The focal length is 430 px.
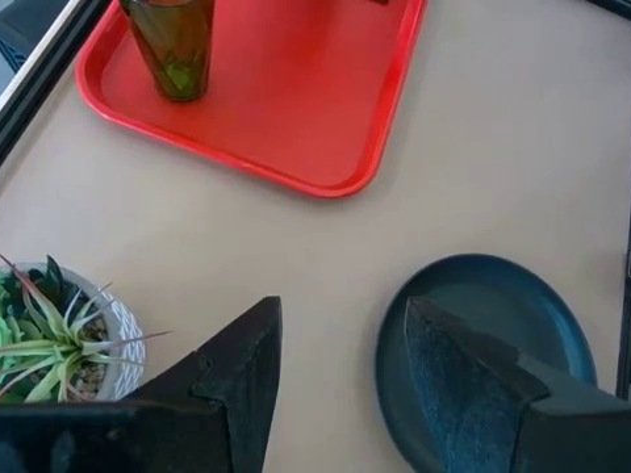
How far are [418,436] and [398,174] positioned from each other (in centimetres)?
29.6

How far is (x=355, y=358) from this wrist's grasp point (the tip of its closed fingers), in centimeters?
36.0

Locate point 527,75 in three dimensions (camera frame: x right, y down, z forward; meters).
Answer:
(0.307, -0.233, 0.622)

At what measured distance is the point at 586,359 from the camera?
18.18 inches

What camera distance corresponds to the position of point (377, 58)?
22.40 inches

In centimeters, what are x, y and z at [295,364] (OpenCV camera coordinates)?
(-2.1, 13.2, 43.7)

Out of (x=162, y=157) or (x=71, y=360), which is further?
(x=162, y=157)

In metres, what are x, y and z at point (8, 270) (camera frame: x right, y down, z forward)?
(-0.200, 0.022, 0.271)

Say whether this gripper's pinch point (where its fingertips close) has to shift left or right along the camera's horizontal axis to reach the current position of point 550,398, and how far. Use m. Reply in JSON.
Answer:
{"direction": "right", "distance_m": 0.025}

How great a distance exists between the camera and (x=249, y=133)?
0.498 metres

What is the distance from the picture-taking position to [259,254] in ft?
1.513

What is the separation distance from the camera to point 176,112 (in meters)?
0.489

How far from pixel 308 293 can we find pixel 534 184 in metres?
0.339

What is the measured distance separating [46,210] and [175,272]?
0.148 meters

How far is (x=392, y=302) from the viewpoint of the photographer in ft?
1.499

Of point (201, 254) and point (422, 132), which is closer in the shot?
point (201, 254)

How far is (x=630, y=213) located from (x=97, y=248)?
67.0 cm

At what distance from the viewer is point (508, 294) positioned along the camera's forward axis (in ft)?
1.597

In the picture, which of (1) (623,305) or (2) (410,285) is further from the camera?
(1) (623,305)

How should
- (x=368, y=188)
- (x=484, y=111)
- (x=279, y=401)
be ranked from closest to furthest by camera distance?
1. (x=279, y=401)
2. (x=368, y=188)
3. (x=484, y=111)

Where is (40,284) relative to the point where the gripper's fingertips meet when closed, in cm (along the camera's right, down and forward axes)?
(-18.5, 1.0, 15.8)

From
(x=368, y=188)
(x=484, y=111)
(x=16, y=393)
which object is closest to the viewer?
(x=16, y=393)

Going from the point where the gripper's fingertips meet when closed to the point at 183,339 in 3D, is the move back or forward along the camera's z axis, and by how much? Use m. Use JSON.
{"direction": "forward", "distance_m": 0.312}

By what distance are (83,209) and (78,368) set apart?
22.7cm

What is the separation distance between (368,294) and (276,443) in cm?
17.9

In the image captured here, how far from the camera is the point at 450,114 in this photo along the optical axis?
570 mm

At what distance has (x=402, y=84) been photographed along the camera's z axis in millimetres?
546
